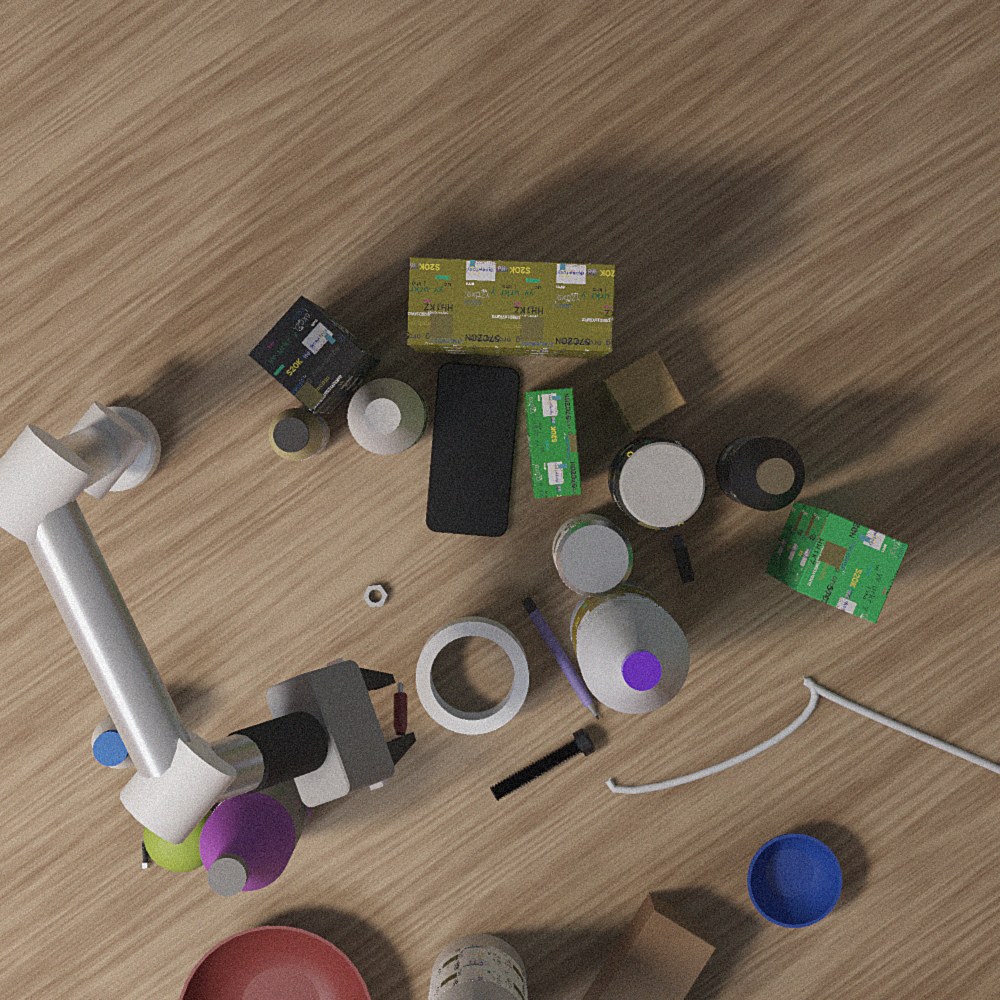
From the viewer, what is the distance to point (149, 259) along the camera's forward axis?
1.858m

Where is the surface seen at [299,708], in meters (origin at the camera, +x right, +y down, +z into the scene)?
(-0.157, 0.163, 1.603)

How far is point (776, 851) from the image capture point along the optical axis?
187.6 cm

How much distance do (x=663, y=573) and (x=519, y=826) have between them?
267 millimetres

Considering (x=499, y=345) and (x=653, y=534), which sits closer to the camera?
(x=499, y=345)

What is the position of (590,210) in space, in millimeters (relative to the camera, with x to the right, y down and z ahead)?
(82, -262, 1857)

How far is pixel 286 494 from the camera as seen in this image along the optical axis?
6.126 feet

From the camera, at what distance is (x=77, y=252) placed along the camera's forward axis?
73.15 inches

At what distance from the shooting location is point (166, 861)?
182.5 centimetres

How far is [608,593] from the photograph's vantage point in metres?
1.752

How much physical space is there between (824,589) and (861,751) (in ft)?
0.871

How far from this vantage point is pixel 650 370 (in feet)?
5.935

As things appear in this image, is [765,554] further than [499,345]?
Yes

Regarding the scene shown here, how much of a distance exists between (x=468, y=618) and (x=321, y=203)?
0.398 metres

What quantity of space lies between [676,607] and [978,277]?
1.330ft

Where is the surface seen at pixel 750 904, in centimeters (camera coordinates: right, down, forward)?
(23.0, 37.1, 188.3)

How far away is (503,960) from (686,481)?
45.9 centimetres

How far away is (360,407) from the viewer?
1730 mm

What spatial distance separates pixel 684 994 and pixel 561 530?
42.5 centimetres

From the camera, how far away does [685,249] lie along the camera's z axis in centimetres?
185.8
